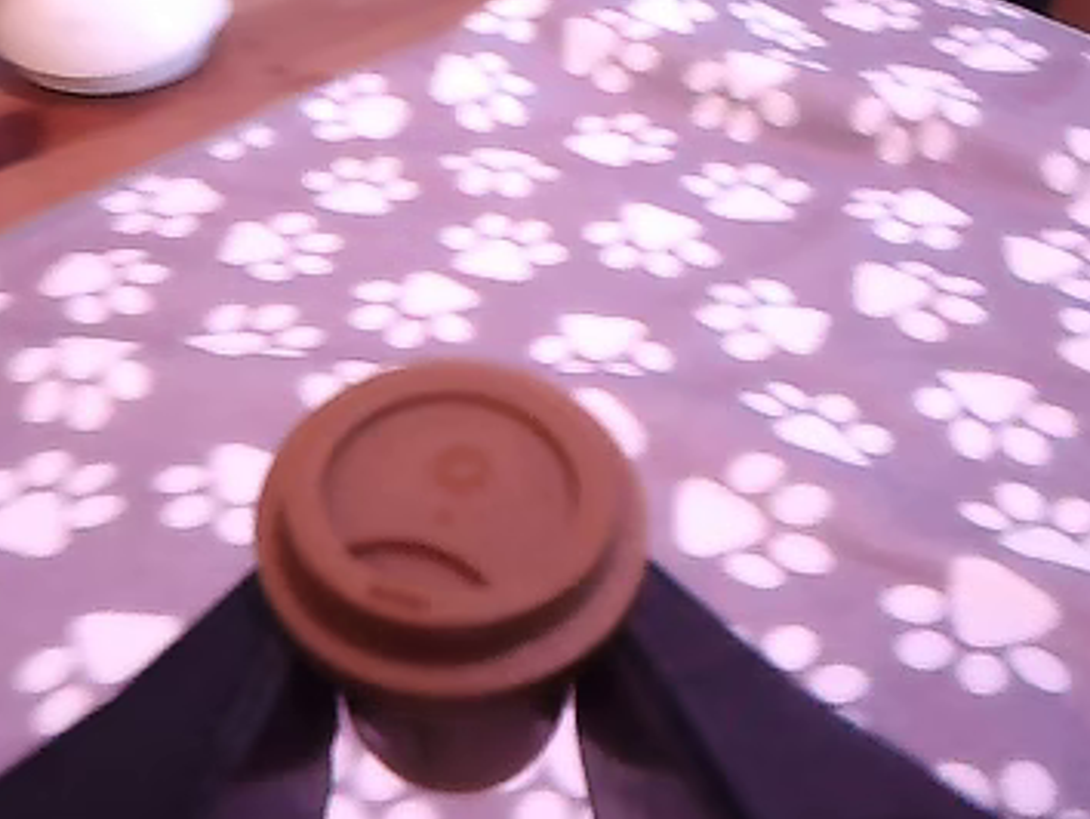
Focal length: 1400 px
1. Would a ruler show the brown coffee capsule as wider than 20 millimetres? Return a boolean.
True
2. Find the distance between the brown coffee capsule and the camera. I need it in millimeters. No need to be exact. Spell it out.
One hundred seven millimetres.
